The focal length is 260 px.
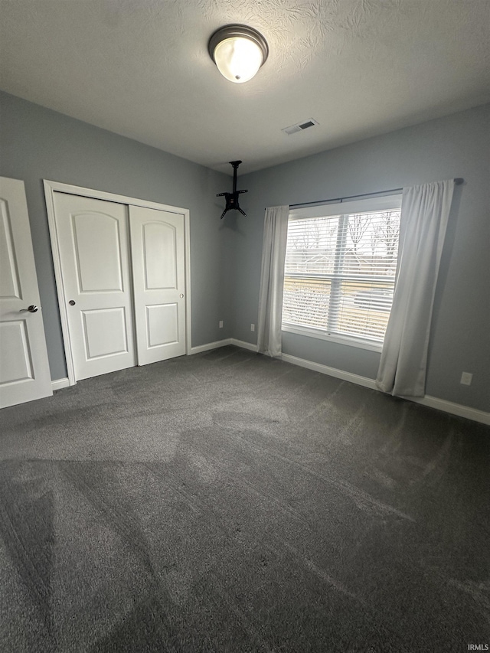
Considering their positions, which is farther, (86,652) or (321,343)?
(321,343)

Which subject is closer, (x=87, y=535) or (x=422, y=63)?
(x=87, y=535)

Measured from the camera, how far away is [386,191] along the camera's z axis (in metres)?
2.68

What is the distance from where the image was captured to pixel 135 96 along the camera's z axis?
213 cm

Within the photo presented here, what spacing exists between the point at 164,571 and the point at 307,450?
1.19 metres

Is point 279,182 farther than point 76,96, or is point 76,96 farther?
point 279,182

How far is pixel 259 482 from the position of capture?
1707 mm

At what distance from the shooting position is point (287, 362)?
12.4 feet

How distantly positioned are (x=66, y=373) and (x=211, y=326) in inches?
81.2

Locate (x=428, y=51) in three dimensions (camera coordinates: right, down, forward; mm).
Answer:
(1141, -1711, 1629)

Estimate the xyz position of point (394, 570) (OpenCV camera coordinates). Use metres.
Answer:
(0.70, 1.14, 1.22)

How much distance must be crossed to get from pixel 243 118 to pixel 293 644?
3.43m

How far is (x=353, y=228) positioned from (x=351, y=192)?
1.26 feet

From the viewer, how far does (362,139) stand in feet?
9.09

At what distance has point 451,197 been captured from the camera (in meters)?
2.30

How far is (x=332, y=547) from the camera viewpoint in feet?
4.33

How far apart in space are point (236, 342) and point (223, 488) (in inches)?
116

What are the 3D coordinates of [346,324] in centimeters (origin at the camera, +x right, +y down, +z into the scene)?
(124, -2, 321)

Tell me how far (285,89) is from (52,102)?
1994mm

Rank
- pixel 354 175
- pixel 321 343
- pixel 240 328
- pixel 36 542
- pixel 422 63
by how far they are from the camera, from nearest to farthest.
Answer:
pixel 36 542 → pixel 422 63 → pixel 354 175 → pixel 321 343 → pixel 240 328

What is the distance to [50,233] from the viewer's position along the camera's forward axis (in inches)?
99.9

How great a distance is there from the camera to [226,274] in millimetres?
4281

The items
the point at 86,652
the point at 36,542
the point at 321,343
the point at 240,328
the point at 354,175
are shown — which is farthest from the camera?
the point at 240,328
